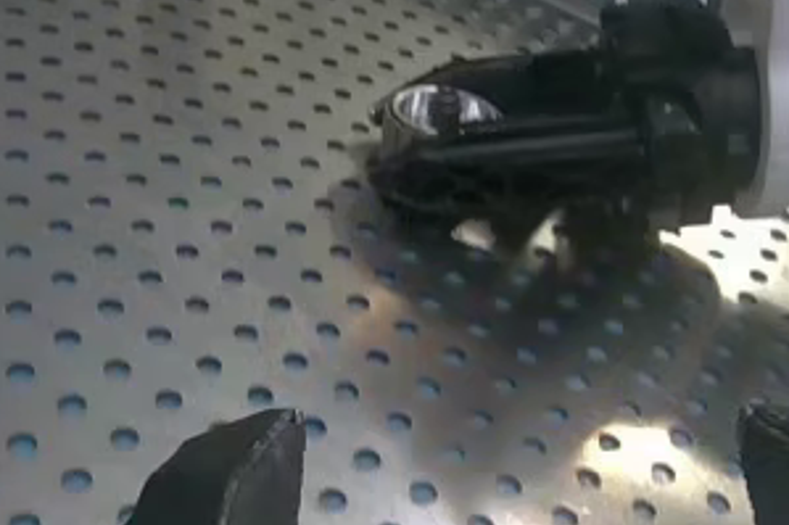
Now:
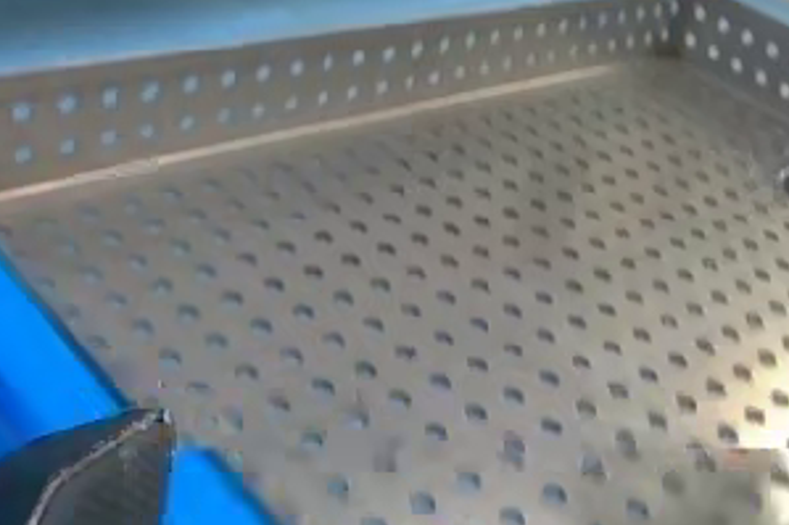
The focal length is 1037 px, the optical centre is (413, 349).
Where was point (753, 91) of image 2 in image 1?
out of view
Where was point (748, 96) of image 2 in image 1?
out of view
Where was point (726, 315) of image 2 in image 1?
[303, 147]
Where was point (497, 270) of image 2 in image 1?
[34, 135]
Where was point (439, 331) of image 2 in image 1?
out of view
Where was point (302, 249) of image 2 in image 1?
out of view
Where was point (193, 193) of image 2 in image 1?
out of view
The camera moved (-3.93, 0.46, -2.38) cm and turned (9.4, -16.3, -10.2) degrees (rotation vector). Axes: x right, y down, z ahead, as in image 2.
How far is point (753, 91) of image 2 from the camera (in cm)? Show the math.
In image 1: out of view, so can't triangulate
Depth by eye ~ 49.8 cm
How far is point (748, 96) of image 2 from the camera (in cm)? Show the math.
In image 1: out of view, so can't triangulate
Depth by eye ~ 50.0 cm
